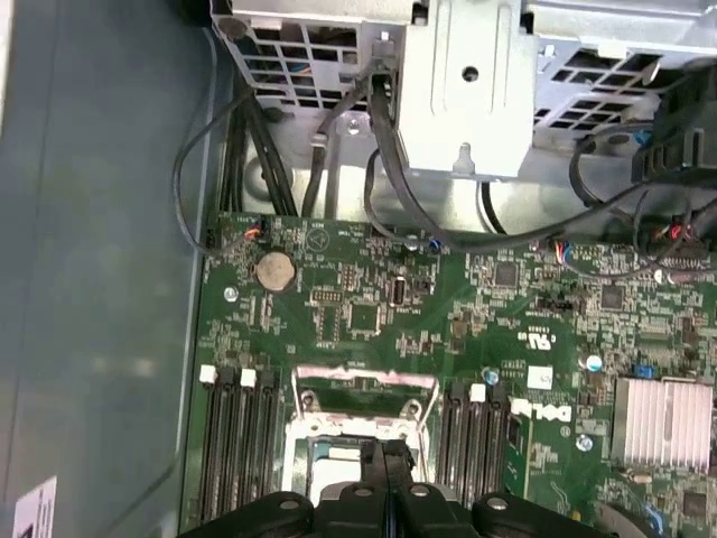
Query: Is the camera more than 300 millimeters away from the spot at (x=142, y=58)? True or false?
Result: False.
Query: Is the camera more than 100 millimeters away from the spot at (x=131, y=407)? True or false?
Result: True.
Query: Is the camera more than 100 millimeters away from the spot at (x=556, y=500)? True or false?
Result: True.
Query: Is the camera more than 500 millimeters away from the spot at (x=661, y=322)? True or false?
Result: False.
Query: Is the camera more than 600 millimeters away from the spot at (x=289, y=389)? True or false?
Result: False.
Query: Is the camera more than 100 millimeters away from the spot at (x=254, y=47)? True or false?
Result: True.
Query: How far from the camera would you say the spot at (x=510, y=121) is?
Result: 158 millimeters.
